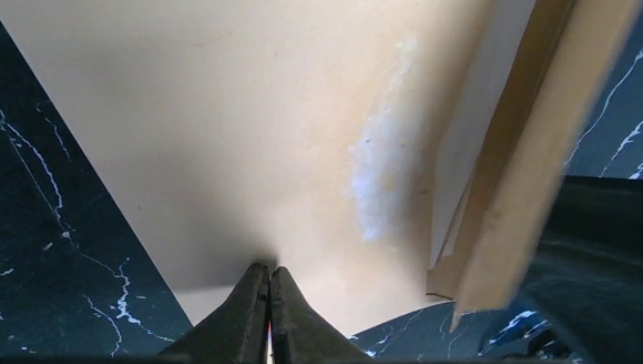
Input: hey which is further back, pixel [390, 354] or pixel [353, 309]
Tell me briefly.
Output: Between pixel [390, 354] and pixel [353, 309], the one lying at greater depth is pixel [390, 354].
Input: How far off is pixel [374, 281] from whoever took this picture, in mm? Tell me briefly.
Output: Along the camera's viewing axis, pixel [374, 281] is 182 millimeters out.
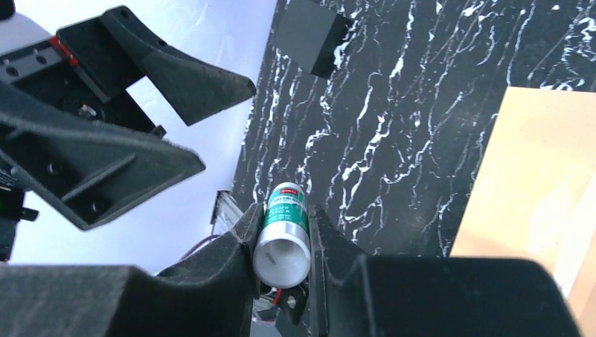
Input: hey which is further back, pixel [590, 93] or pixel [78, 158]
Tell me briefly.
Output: Between pixel [590, 93] and pixel [78, 158], the one lying at greater depth is pixel [590, 93].
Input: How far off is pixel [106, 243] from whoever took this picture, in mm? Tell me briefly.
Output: Along the camera's viewing axis, pixel [106, 243] is 721 millimeters out.
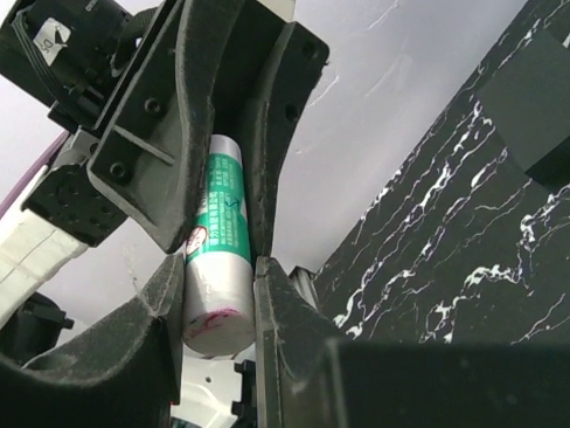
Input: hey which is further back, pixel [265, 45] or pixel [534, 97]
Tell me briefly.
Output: Between pixel [265, 45] and pixel [534, 97], the one lying at greater depth is pixel [534, 97].
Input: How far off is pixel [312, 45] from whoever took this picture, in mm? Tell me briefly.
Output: Along the camera's viewing axis, pixel [312, 45] is 221 millimeters out.
